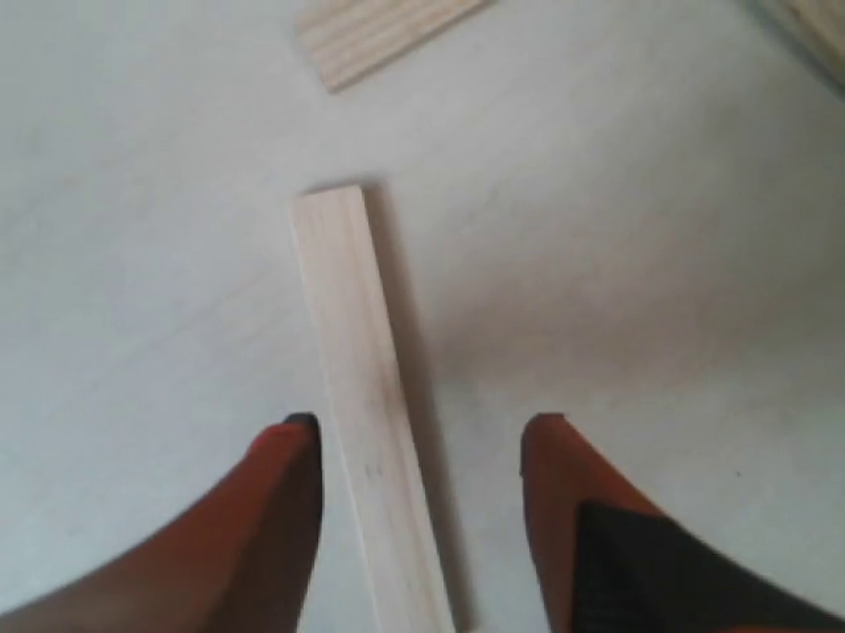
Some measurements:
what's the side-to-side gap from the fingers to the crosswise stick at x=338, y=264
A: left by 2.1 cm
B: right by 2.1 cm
A

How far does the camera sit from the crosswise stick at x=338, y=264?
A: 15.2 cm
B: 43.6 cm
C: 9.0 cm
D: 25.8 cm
A

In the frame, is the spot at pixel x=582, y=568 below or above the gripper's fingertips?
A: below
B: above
A

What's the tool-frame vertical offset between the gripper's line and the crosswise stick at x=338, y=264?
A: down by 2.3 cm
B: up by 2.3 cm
B

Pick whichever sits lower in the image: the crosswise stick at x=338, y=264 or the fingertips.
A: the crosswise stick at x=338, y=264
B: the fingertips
B

